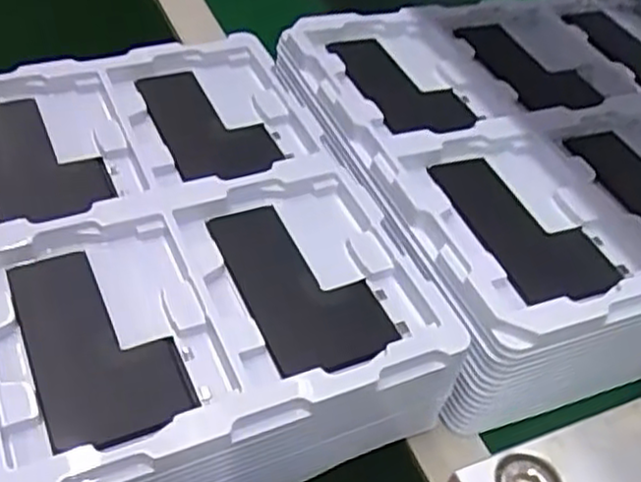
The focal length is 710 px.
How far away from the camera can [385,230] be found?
14.87 inches

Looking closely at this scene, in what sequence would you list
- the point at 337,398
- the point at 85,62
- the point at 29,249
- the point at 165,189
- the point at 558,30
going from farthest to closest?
the point at 558,30
the point at 85,62
the point at 165,189
the point at 29,249
the point at 337,398

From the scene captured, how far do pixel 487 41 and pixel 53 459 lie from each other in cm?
41.5

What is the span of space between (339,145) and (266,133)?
4.8 centimetres

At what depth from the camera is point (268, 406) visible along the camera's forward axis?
296 mm

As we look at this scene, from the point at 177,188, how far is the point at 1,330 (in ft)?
0.38

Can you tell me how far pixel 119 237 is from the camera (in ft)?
1.20

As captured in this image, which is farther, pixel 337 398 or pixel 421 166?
pixel 421 166

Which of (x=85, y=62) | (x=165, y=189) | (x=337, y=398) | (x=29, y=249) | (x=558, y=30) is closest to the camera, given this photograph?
(x=337, y=398)

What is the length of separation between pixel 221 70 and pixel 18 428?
0.28 meters

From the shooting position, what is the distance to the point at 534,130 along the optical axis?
44.6 cm

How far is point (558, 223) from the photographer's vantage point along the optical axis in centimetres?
39.3

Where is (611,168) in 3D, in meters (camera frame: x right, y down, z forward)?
(0.175, -0.043, 0.439)

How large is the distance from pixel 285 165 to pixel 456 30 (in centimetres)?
20.4

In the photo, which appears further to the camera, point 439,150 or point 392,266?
point 439,150

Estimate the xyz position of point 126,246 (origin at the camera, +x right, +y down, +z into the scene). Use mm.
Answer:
(-100, 3, 363)

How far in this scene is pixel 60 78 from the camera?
439 mm

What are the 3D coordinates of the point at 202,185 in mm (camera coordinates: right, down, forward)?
(-64, -30, 382)

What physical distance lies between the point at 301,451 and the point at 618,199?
0.764ft

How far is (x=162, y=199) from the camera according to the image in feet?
1.23

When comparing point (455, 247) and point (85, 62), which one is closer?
point (455, 247)

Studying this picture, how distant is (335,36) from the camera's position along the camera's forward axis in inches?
19.56

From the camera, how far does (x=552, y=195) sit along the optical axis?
1.345 ft
